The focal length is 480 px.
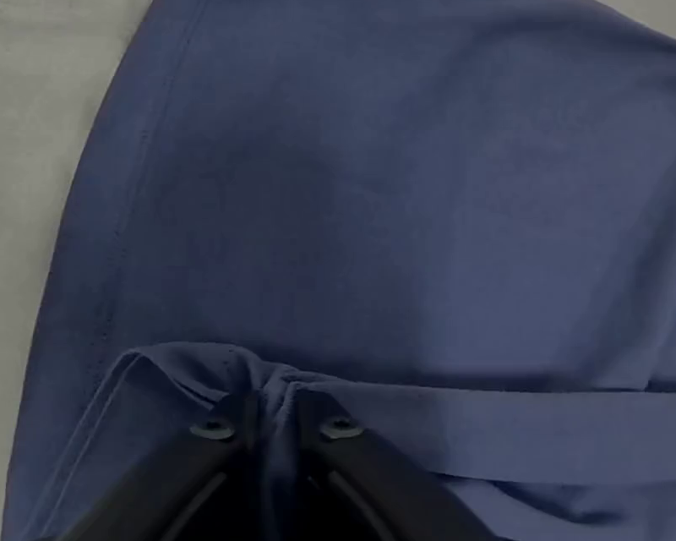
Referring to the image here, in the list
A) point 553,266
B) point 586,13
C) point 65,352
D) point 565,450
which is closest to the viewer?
point 65,352

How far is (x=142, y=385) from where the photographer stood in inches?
4.42

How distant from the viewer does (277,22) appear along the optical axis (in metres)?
0.149

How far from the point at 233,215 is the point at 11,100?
0.085m

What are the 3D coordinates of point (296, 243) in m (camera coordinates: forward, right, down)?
(0.133, -0.012, -0.007)

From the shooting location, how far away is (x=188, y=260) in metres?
0.124

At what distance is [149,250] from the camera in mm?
122

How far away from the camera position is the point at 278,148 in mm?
139

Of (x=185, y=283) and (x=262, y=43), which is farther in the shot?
(x=262, y=43)

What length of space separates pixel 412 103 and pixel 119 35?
0.105m

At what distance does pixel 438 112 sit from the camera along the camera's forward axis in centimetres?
15.6

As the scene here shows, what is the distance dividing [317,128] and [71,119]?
7.8 centimetres

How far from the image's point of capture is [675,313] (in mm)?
158

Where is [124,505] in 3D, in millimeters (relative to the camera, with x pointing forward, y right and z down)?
(67, -32, 39)

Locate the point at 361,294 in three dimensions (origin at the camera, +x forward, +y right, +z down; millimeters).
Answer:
(134, 7, 7)

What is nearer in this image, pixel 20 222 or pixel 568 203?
pixel 20 222

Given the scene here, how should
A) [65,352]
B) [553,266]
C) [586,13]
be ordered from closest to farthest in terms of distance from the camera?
[65,352], [553,266], [586,13]

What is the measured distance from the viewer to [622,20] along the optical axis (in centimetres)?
19.1

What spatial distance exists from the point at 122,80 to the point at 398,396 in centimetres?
12.6

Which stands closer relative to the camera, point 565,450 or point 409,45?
point 565,450

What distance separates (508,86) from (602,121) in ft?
0.158

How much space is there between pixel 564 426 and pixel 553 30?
0.156m

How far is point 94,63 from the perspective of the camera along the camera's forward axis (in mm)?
135
